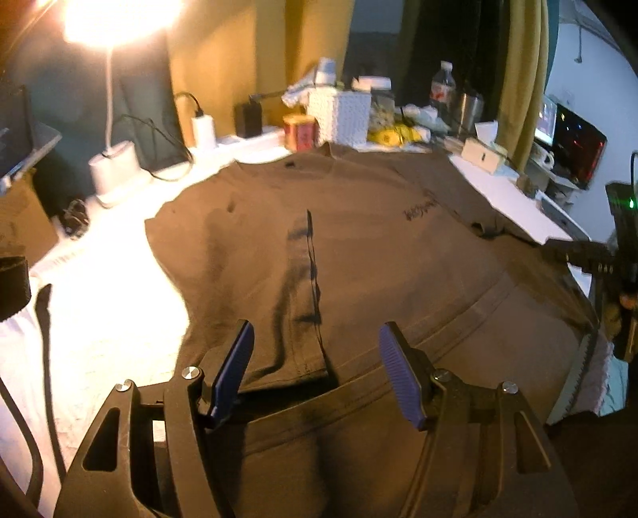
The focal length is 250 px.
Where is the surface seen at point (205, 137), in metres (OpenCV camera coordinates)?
(-0.187, -0.210, 0.343)

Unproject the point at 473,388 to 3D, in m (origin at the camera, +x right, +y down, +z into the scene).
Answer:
(0.055, 0.044, 0.065)

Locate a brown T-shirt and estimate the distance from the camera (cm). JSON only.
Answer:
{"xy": [359, 255], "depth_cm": 23.5}

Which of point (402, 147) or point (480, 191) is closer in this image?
point (480, 191)

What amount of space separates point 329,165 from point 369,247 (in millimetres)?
176

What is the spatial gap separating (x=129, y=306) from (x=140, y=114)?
0.333 metres

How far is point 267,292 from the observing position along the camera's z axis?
198mm

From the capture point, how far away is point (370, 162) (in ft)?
1.205

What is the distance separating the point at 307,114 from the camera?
40.1 cm

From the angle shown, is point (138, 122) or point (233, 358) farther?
point (138, 122)

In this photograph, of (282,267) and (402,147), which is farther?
(402,147)

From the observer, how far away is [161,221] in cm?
24.0

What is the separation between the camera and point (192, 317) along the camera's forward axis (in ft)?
0.538

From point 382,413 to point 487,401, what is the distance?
3.58 inches

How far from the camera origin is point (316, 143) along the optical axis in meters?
0.419

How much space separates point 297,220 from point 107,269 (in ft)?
0.747

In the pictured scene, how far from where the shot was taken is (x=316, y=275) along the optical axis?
8.50 inches

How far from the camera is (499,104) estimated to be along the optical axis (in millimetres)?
513
